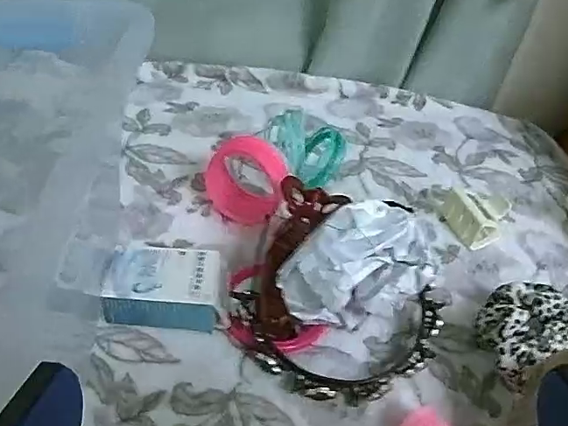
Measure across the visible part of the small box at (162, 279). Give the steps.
Actual size ≈ 5.0 cm
Opposite edges: (160, 327), (165, 247)
Size in the image = √((165 − 160)² + (327 − 247)²) = 80 px
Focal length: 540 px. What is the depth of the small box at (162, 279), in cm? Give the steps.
Distance = focal length × actual size / size in the image = 540 × 5.0 / 80 = 33.8 cm
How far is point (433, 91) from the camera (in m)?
0.601
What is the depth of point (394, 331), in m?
0.350
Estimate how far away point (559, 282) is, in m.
0.417
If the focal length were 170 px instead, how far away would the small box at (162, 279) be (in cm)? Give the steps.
Distance = focal length × actual size / size in the image = 170 × 5.0 / 80 = 10.6 cm
